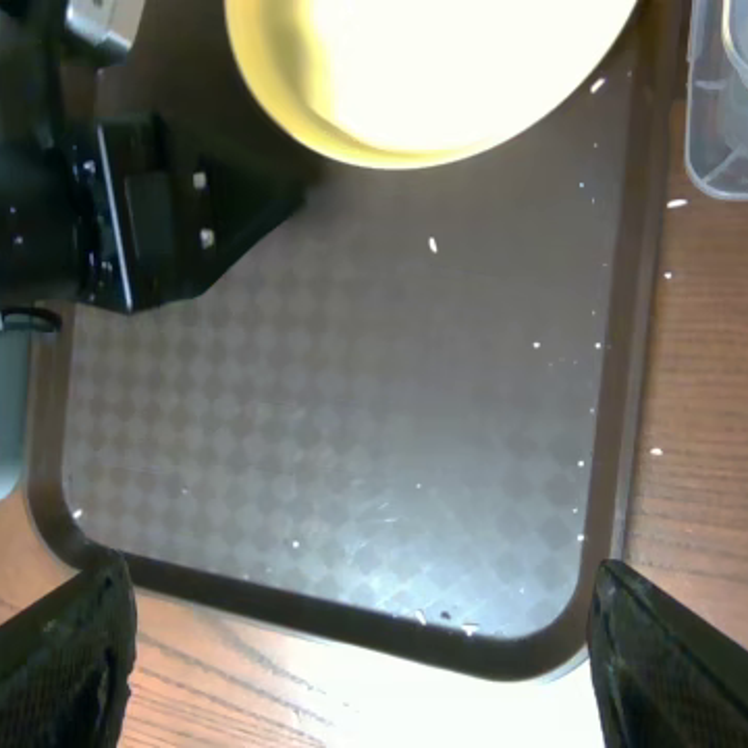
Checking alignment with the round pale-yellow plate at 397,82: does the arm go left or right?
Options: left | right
right
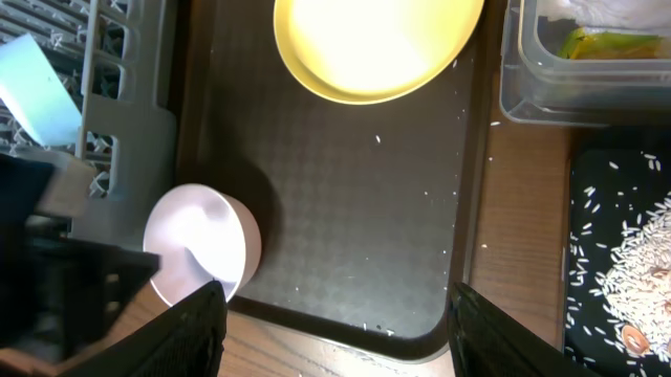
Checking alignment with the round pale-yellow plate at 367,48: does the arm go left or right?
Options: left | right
right
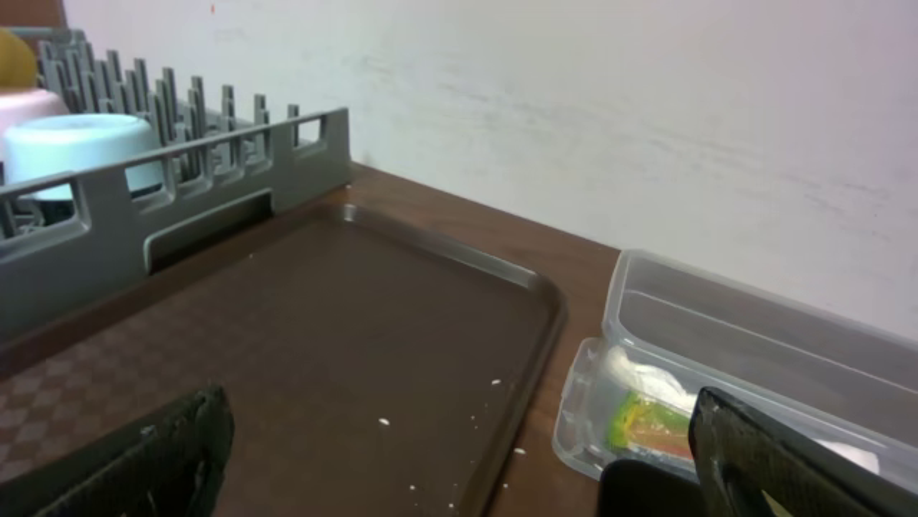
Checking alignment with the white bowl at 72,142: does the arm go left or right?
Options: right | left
left
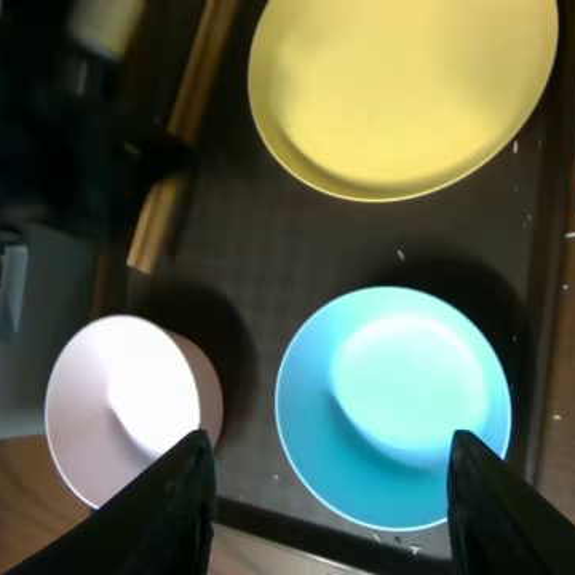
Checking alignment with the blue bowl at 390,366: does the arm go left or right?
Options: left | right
right
